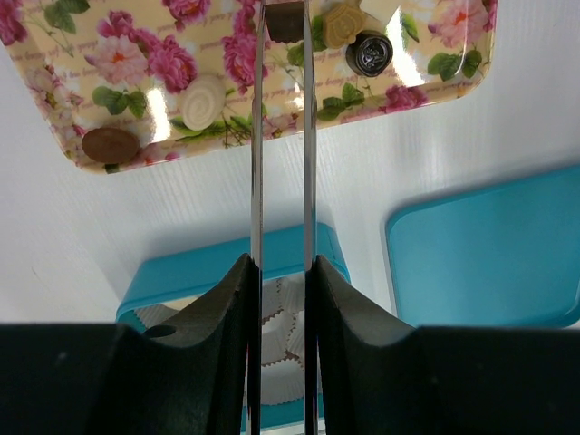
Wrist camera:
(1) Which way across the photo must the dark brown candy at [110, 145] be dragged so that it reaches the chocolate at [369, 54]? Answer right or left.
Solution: right
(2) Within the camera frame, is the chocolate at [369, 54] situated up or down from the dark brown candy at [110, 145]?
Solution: up
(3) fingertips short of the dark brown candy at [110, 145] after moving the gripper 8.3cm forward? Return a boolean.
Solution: true
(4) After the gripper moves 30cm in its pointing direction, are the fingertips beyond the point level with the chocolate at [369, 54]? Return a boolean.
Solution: true
